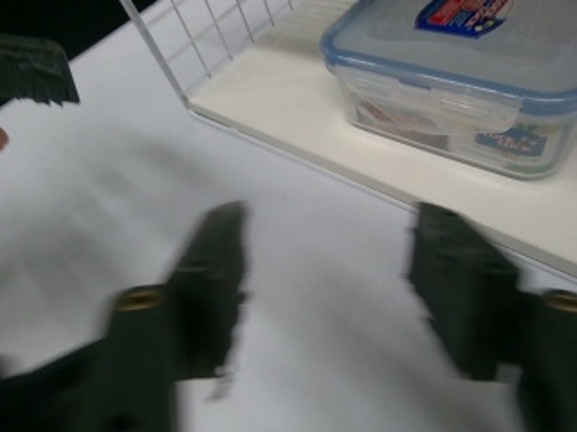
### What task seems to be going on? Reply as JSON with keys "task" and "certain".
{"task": "unclear; the open gripper is over a bare white surface", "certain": false}

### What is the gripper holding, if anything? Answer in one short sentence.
The gripper is open and isn't holding anything.

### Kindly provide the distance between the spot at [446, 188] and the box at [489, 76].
0.055 metres.

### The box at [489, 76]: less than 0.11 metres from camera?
No.

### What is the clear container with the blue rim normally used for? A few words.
Storing food

